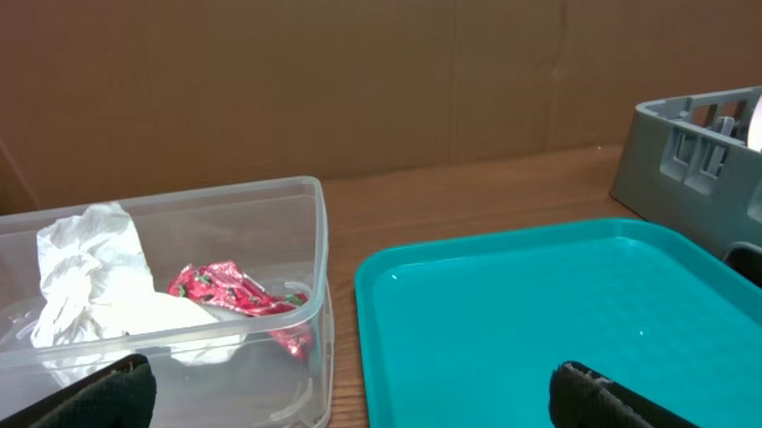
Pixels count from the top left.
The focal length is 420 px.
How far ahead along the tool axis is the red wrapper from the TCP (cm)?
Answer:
22.3 centimetres.
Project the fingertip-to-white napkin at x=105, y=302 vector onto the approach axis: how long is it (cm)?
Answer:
19.0 centimetres.
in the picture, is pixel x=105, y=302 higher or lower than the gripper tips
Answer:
Higher.
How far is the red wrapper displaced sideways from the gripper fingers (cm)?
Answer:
11.9 centimetres left.
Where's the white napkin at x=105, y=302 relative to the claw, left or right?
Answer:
Left.
